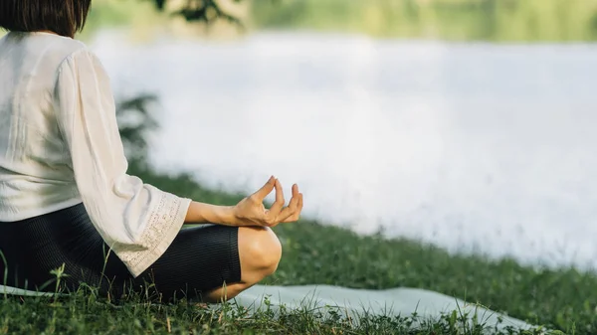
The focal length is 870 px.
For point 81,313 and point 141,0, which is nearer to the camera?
point 81,313

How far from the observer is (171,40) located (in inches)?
1176

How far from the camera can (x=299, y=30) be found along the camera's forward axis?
3359 centimetres

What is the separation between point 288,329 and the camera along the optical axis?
271 cm

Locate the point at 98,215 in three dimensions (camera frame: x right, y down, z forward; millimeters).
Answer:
(-555, 132, 2404)

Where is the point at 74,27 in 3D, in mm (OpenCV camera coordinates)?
(-683, -427, 2643)

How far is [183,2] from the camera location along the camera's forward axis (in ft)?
19.3

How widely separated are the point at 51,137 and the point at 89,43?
371 inches

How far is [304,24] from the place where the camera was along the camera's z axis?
1302 inches

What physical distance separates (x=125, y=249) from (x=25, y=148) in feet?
1.36

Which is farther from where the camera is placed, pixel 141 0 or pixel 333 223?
pixel 333 223

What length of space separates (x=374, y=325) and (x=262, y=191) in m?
0.66

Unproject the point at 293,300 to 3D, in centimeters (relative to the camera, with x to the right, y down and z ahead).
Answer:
(-2, 52, 336)

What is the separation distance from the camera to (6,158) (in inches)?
100.0

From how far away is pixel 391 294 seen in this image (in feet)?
13.2

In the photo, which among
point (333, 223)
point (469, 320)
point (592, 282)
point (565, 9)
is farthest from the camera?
point (565, 9)

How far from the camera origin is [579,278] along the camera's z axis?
5645mm

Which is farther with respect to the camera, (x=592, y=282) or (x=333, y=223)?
(x=333, y=223)

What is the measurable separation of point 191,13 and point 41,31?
2.97 m

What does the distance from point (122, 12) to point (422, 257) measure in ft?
77.5

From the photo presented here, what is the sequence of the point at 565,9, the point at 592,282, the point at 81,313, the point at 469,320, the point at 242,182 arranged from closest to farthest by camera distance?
1. the point at 81,313
2. the point at 469,320
3. the point at 592,282
4. the point at 242,182
5. the point at 565,9

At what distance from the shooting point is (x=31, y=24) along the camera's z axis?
2.56 m

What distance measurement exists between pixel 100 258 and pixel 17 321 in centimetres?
31
